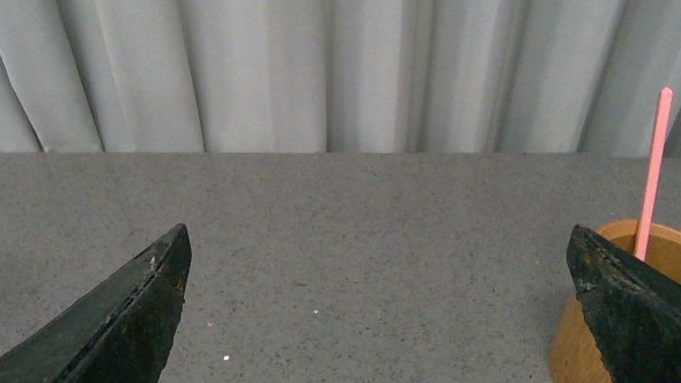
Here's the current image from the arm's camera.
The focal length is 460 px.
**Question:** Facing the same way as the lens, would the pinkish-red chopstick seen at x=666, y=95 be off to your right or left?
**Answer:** right

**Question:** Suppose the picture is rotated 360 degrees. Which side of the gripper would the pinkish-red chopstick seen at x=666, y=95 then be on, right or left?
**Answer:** right

